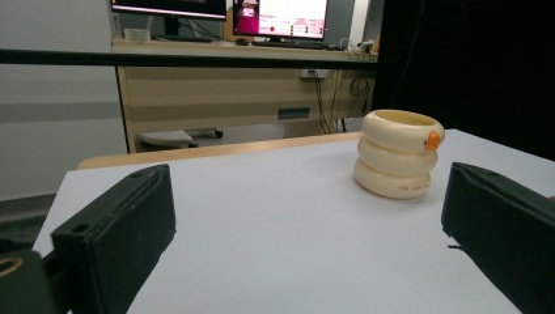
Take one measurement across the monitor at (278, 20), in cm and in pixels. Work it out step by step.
True size ≈ 60.5 cm
Edges: (233, 20), (325, 20)
Size in pixels = 325 - 233 = 92 px
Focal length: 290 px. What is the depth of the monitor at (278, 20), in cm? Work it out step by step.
Distance = focal length · true size / size in pixels = 290 · 60.5 / 92 = 190.7 cm
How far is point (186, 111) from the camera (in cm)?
144.4
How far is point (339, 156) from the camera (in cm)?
49.7
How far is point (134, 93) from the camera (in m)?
1.304
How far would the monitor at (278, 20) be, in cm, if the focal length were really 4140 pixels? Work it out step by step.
Distance = focal length · true size / size in pixels = 4140 · 60.5 / 92 = 2722.5 cm
